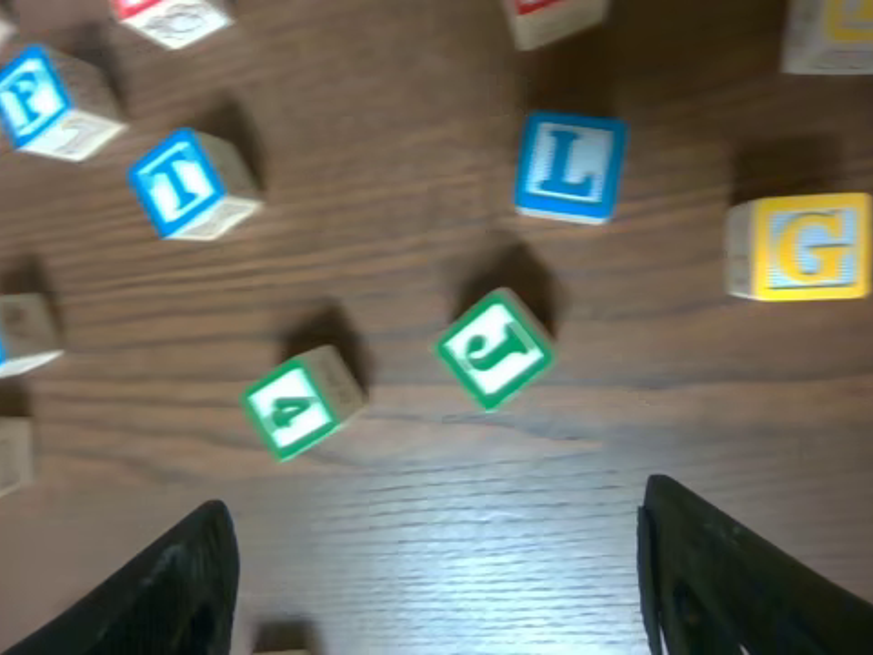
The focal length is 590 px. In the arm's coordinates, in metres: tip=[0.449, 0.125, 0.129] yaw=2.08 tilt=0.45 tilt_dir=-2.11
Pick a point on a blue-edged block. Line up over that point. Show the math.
Blue-edged block: at (191, 181)
Spot straight below the gripper: (505, 401)
Error right in the image ≈ -0.110 m
Error up in the image ≈ 0.081 m
Image right, in the arm's axes = (cos(yaw), sin(yaw)) = (cos(2.08), sin(2.08)) = (-0.487, 0.873)
Image up, in the arm's axes = (-sin(yaw), cos(yaw)) = (-0.873, -0.487)
Move = error right · image right + error up · image up = -0.110 · (-0.487, 0.873) + 0.081 · (-0.873, -0.487) = (-0.017, -0.135) m
Goal = tip + move = (0.449, 0.125) + (-0.017, -0.135) = (0.432, -0.010) m
Length of the move = √((-0.017)² + (-0.135)²) = 0.136 m
Lined up before moving (within 0.02 m)? 0.136 ≥ 0.02, so no
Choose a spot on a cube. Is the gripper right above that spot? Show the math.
Cube: at (801, 235)
Spot straight below the gripper: (505, 401)
Error right in the image ≈ 0.088 m
Error up in the image ≈ 0.057 m
Image right, in the arm's axes = (cos(yaw), sin(yaw)) = (cos(2.08), sin(2.08)) = (-0.487, 0.873)
Image up, in the arm's axes = (-sin(yaw), cos(yaw)) = (-0.873, -0.487)
Move = error right · image right + error up · image up = 0.088 · (-0.487, 0.873) + 0.057 · (-0.873, -0.487) = (-0.093, 0.049) m
Goal = tip + move = (0.449, 0.125) + (-0.093, 0.049) = (0.356, 0.174) m
Length of the move = √((-0.093)² + 0.049²) = 0.105 m
Lined up (within 0.02 m)? 0.105 ≥ 0.02, so no
